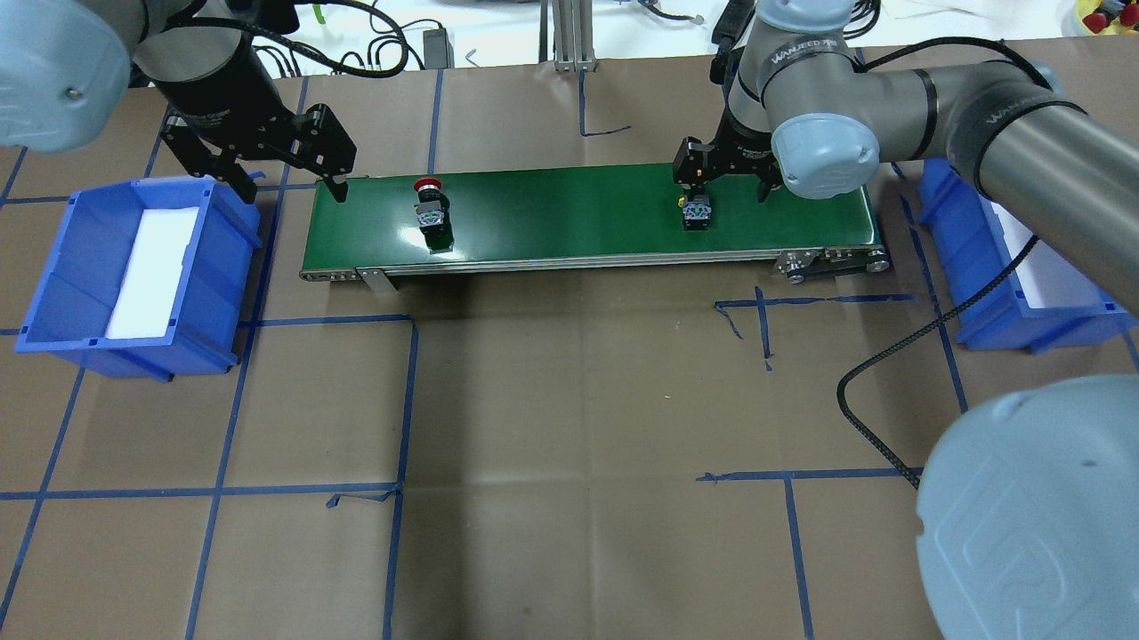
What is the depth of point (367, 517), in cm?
78.0
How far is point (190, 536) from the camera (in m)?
0.79
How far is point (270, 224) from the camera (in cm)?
97.9
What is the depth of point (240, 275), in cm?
91.5
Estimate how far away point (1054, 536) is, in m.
0.20
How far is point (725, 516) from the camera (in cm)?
76.2
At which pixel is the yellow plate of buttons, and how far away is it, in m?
(1099, 17), 1.125 m
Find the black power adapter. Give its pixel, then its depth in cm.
(439, 52), 120.9 cm
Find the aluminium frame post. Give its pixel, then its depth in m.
(573, 27), 0.987 m
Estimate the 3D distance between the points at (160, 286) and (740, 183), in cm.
84.7
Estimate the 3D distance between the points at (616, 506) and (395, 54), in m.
0.96
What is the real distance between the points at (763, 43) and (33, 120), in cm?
51.4
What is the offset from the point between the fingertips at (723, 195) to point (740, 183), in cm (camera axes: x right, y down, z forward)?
3.8, -2.8, 5.8
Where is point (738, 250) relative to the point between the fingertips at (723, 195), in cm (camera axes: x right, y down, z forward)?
2.5, 6.9, 2.4
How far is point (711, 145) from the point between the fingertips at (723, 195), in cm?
10.5
